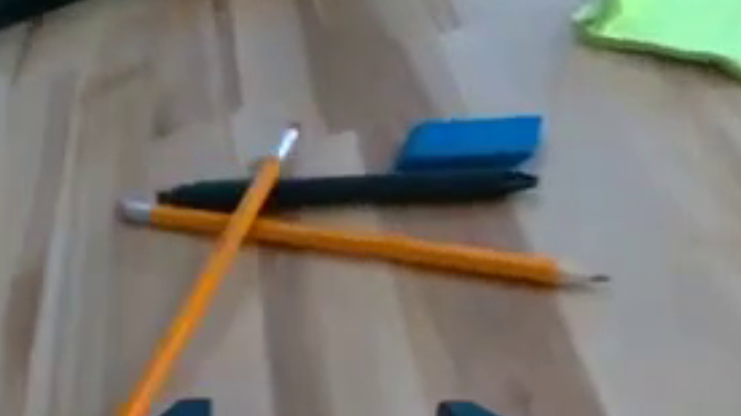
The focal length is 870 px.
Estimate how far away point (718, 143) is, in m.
0.276
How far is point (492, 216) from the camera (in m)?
0.288
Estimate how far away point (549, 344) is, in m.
0.245
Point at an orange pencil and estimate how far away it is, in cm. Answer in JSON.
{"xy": [232, 221], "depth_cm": 32.0}
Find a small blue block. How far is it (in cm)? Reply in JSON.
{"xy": [455, 146], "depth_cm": 30.8}
